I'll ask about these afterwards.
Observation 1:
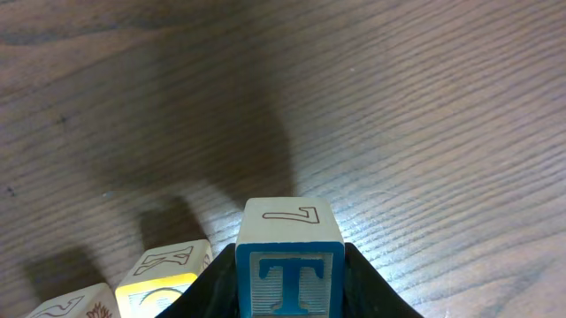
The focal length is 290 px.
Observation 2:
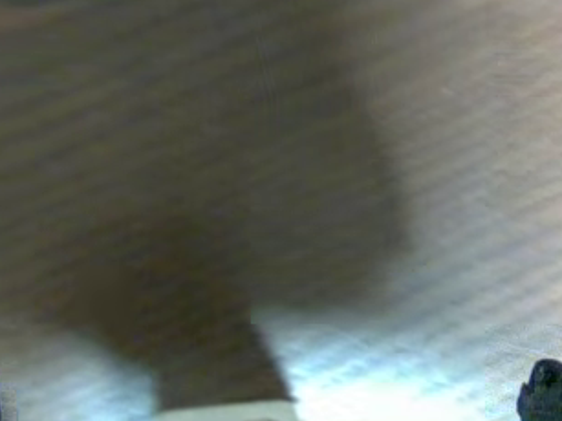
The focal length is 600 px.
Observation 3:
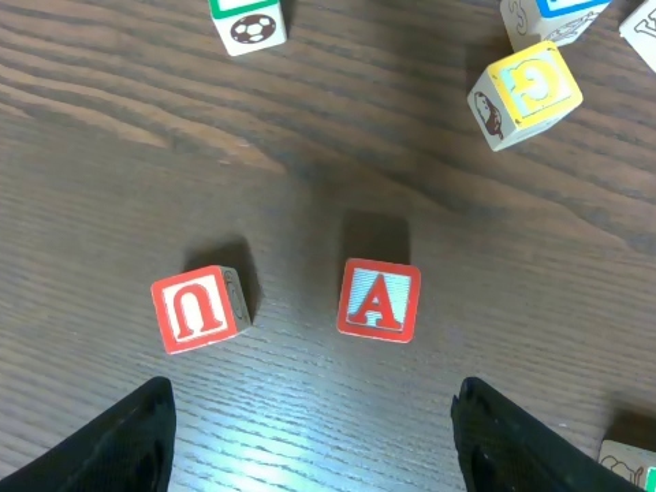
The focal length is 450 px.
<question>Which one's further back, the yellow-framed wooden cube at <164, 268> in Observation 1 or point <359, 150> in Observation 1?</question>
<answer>Point <359, 150> in Observation 1.</answer>
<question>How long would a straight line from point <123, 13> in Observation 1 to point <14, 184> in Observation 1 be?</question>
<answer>About 8.6cm.</answer>
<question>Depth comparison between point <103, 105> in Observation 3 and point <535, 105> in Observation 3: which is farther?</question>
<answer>Point <103, 105> in Observation 3.</answer>
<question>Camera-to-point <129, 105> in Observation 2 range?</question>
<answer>About 11.7cm.</answer>
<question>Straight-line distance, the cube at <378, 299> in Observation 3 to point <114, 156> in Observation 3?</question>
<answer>About 14.8cm.</answer>
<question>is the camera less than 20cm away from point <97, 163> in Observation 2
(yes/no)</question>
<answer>Yes.</answer>
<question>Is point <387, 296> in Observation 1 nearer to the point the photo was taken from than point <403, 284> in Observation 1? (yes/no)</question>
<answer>Yes.</answer>
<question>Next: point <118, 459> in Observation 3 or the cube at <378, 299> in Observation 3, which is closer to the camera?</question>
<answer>Point <118, 459> in Observation 3.</answer>
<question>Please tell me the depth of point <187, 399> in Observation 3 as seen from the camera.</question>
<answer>About 20.4cm.</answer>
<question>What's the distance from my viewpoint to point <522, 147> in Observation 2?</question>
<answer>About 13.1cm.</answer>
